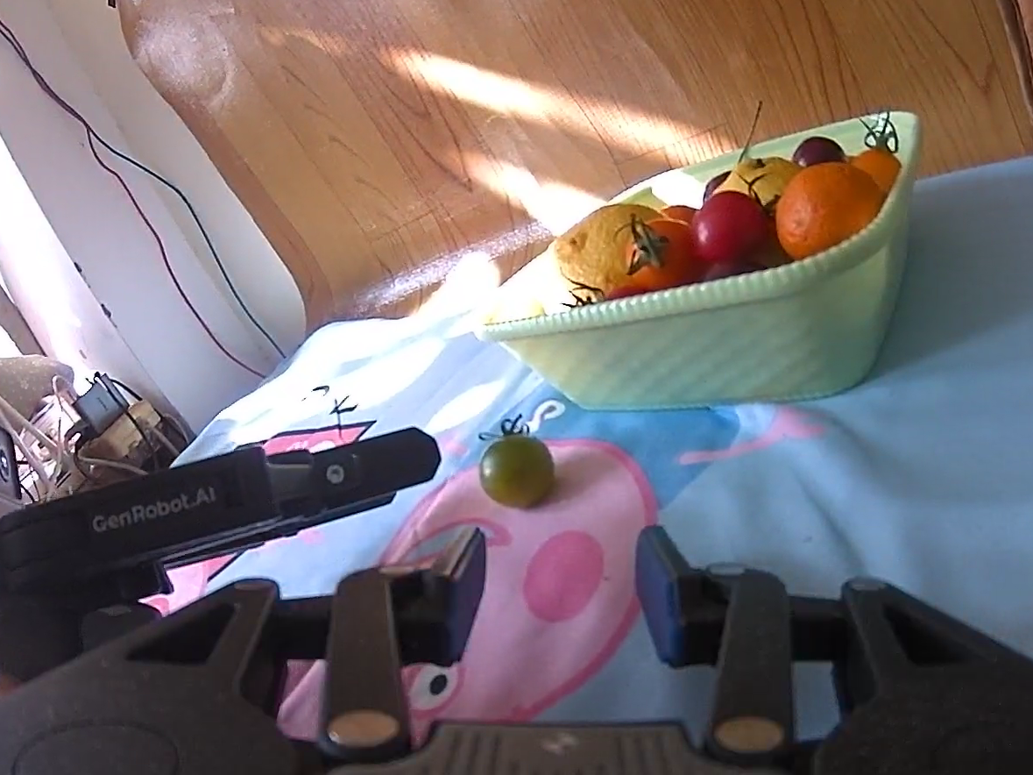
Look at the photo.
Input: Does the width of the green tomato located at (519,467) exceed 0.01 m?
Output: yep
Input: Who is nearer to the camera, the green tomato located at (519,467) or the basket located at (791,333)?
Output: basket
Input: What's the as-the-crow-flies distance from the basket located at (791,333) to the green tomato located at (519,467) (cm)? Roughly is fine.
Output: 10
